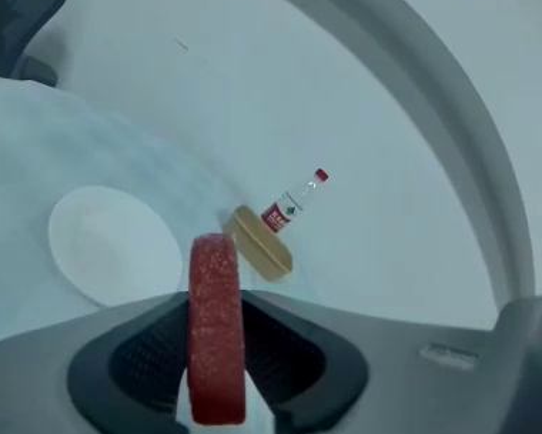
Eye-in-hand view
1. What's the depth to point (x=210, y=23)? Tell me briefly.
Somewhere near 0.525m.
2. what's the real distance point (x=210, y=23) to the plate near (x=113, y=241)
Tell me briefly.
Looks like 0.748m.
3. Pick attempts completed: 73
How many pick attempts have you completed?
73 pick attempts
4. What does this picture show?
It shows a gripper holding a red, bar-like object above a pale surface with a white plate, a tan container and a small bottle on it.
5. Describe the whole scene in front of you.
A dark gripper holds a long, reddish block over a pale surface. Beyond it are a round white plate, a tan, boat-shaped container and a small clear bottle with a red cap. A curved grey band runs around the right side of the view.
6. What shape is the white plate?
Round
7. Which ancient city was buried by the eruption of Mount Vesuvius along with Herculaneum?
Pompeii was buried along with Herculaneum in AD 79.
